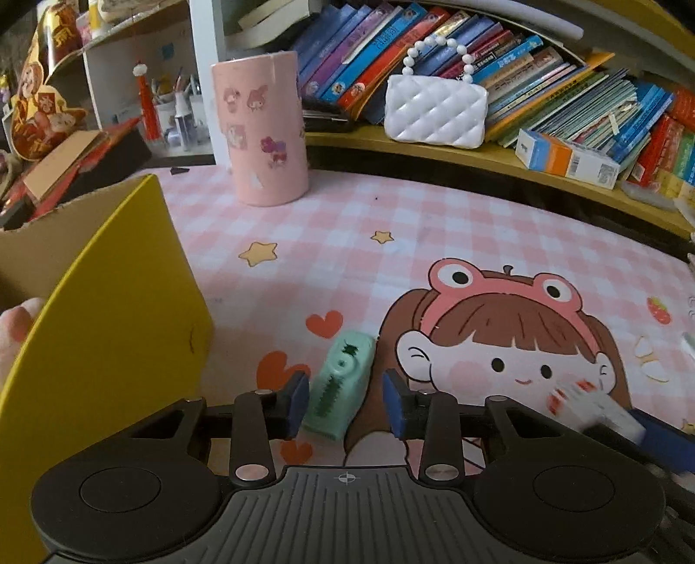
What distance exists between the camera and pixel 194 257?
280 millimetres

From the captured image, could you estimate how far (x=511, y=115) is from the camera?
0.338 meters

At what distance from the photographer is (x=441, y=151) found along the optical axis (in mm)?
357

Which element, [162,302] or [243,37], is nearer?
[162,302]

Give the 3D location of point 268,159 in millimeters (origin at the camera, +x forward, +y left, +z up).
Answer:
(300, 82, 142)

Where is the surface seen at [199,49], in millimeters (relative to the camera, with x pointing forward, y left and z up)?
(308, 204, 342)

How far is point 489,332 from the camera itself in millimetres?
216

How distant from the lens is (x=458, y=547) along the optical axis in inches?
1.55

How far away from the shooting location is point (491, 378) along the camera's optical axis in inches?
7.47

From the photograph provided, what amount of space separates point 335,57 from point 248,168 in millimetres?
231

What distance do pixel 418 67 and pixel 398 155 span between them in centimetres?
12.6

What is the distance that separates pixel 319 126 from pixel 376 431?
0.392m

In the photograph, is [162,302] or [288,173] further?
[288,173]

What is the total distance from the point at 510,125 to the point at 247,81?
33.3 centimetres

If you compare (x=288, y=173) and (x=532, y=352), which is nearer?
(x=532, y=352)

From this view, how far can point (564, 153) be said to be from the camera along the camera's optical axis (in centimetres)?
30.9

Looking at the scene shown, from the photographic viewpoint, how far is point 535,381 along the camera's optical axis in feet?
0.609

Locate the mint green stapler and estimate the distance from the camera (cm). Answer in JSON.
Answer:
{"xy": [343, 382], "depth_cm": 17.4}
